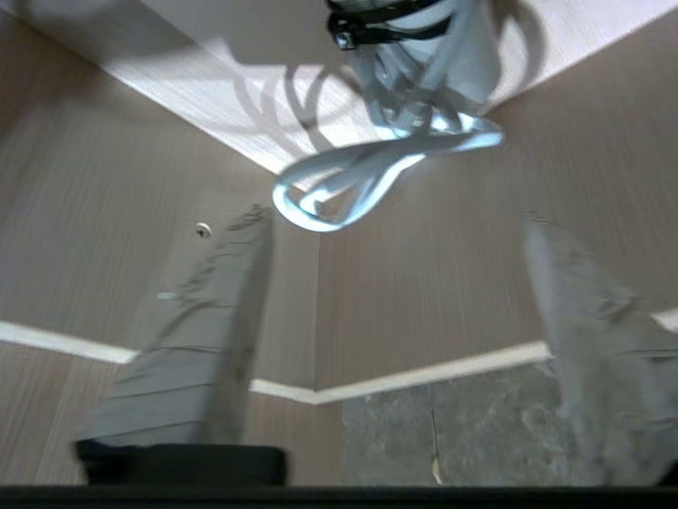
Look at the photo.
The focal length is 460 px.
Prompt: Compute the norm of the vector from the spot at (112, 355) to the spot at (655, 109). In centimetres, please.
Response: around 23.3 centimetres

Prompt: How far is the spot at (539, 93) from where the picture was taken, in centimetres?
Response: around 21.2 centimetres

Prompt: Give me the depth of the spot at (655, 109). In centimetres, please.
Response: around 17.1 centimetres

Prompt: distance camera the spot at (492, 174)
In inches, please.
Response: around 8.4 inches

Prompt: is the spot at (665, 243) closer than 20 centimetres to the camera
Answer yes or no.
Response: yes

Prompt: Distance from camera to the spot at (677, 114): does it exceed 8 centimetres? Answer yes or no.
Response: yes

